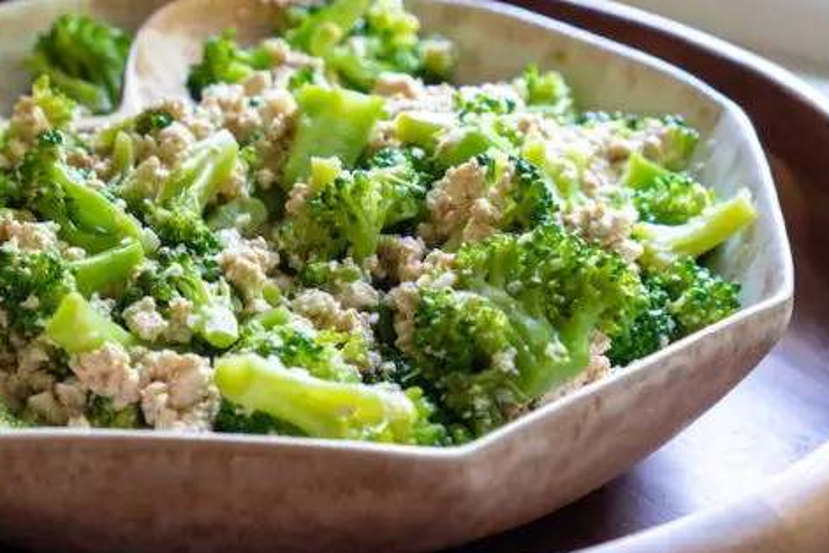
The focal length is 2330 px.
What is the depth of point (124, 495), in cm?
49.3
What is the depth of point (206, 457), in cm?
48.5
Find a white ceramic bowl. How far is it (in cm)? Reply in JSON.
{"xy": [224, 472], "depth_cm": 48.6}
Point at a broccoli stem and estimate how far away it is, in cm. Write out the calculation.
Location: (315, 400)
Opposite edges: (215, 376), (414, 425)
Apparent span = √((414 − 215)² + (425 − 376)²) = 205 px
True span ≈ 4.5 cm
Depth = focal length × true span ÷ apparent span = 2330 × 4.5 ÷ 205 = 51.1 cm
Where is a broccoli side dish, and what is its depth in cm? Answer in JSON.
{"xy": [270, 243], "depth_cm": 59.5}
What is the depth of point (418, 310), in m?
0.545
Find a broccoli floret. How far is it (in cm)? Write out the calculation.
Location: (516, 321)
Opposite edges: (430, 383), (609, 252)
Apparent span = √((609 − 430)² + (383 − 252)²) = 222 px
True span ≈ 5.1 cm
Depth = focal length × true span ÷ apparent span = 2330 × 5.1 ÷ 222 = 53.5 cm
